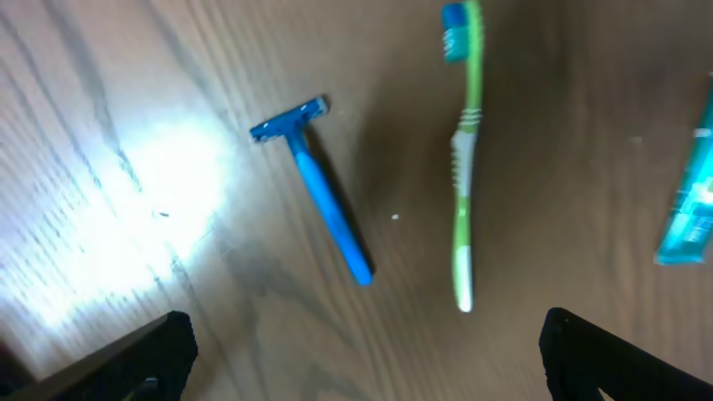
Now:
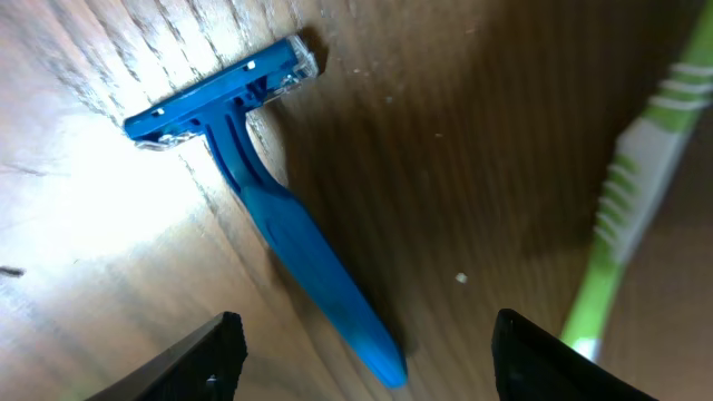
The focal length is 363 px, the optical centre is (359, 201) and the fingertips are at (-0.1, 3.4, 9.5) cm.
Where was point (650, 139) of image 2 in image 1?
[461, 137]
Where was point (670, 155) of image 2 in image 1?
[470, 142]
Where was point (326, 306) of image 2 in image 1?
[327, 220]
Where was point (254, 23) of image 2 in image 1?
[302, 94]
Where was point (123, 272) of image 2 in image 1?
[221, 215]
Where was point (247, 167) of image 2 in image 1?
[300, 145]
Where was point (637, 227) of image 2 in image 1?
[466, 175]
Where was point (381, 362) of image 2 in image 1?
[355, 262]
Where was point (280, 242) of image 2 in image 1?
[309, 180]
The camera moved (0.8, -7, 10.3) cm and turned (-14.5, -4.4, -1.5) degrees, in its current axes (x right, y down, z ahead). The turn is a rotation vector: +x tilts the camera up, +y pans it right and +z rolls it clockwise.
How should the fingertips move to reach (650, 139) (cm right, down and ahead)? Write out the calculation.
Same point in image 1: (461, 137)
Lens distortion: small
With the camera's turn undone = (461, 137) rotated by (14.5, 4.4, 1.5) degrees = (505, 36)
Shift in x = 505 − 650 = -145 px
Pixels from centre = 505 − 359 = 146 px
Depth = (focal length × move right − pixels from centre × move ahead) ÷ shift = (363 × 0.8 − 146 × 10.3) ÷ (-145) = (290.4 − 1503.8) ÷ (-145) = -1213.4 ÷ (-145) = 8.4 cm
Right of the camera = (x − centre x) × depth ÷ focal length = (650 − 359) × 8.4 ÷ 363 = 6.7 cm
Down from the camera = (y − centre y) × depth ÷ focal length = (139 − 201) × 8.4 ÷ 363 = -1.4 cm
Offset = (right, down, depth) − fingertips = (6.7, -1.4, 8.4) − (-0.1, 3.4, 9.5) = (6.8, -4.8, -1.1) cm
Is that point where the fingertips would close? no
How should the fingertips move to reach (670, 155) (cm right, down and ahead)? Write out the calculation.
Same point in image 1: (470, 142)
Lens distortion: small
With the camera's turn undone = (470, 142) rotated by (14.5, 4.4, 1.5) degrees = (515, 42)
Shift in x = 515 − 670 = -155 px
Pixels from centre = 515 − 359 = 156 px
Depth = (focal length × move right − pixels from centre × move ahead) ÷ shift = (363 × 0.8 − 156 × 10.3) ÷ (-155) = (290.4 − 1606.8) ÷ (-155) = -1316.4 ÷ (-155) = 8.5 cm
Right of the camera = (x − centre x) × depth ÷ focal length = (670 − 359) × 8.5 ÷ 363 = 7.3 cm
Down from the camera = (y − centre y) × depth ÷ focal length = (155 − 201) × 8.5 ÷ 363 = -1.1 cm
Offset = (right, down, depth) − fingertips = (7.3, -1.1, 8.5) − (-0.1, 3.4, 9.5) = (7.4, -4.5, -1.0) cm
Is that point where the fingertips would close? no
